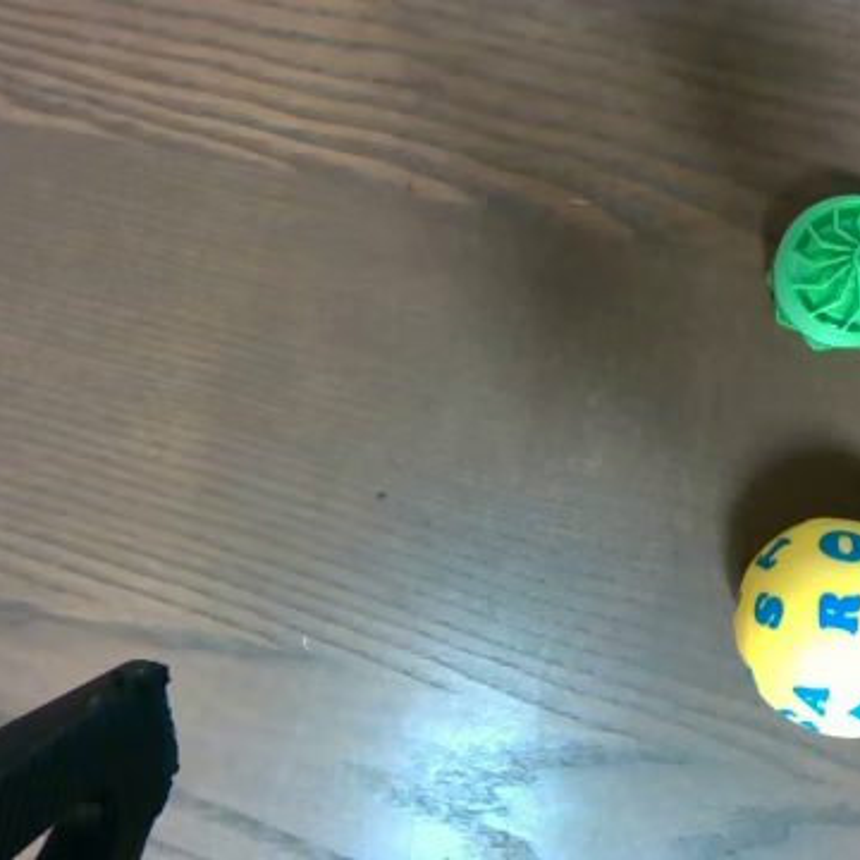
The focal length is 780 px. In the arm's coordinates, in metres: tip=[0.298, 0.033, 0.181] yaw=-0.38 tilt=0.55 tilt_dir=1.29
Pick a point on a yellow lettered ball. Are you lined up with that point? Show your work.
Yellow lettered ball: at (842, 622)
Going straight down, the gripper lands at: (560, 571)
Gap right in the picture: about 0.081 m
Gap up in the picture: about -0.009 m
Picture right, in the arm's axes = (cos(yaw), sin(yaw)) = (cos(-0.38), sin(-0.38)) = (0.929, -0.371)
Picture up, in the arm's axes = (-sin(yaw), cos(yaw)) = (0.371, 0.929)
Move = gap right * picture right + gap up * picture up = 0.081 * (0.929, -0.371) + (-0.009) * (0.371, 0.929) = (0.072, -0.038) m
Target = tip + move = (0.298, 0.033) + (0.072, -0.038) = (0.370, -0.005) m
Distance to move = sqrt(0.072^2 + (-0.038)^2) = 0.081 m
Lined up (within 0.02 m)? 0.081 >= 0.02, so no
